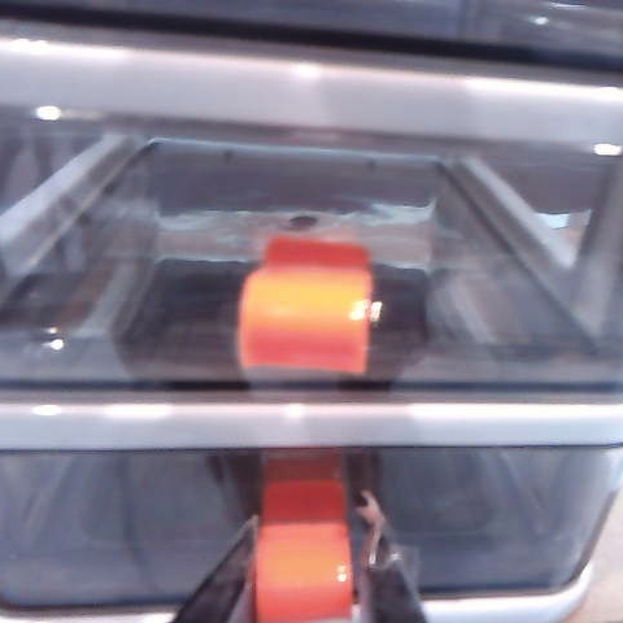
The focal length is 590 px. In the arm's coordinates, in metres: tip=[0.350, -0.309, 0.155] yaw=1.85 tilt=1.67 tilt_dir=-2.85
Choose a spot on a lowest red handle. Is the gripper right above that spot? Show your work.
Lowest red handle: pixel (304, 570)
Going straight down, the gripper lands at: (315, 549)
Error right in the image ≈ -0.002 m
Error up in the image ≈ -0.002 m
Image right, in the arm's axes = (cos(yaw), sin(yaw)) = (cos(1.85), sin(1.85)) = (-0.276, 0.961)
Image up, in the arm's axes = (-sin(yaw), cos(yaw)) = (-0.961, -0.276)
Move = error right · image right + error up · image up = -0.002 · (-0.276, 0.961) + (-0.002) · (-0.961, -0.276) = (0.002, -0.001) m
Goal = tip + move = (0.350, -0.309) + (0.002, -0.001) = (0.352, -0.310) m
Distance to move = √(0.002² + (-0.001)²) = 0.002 m
Lined up (within 0.02 m)? 0.002 < 0.02, so yes
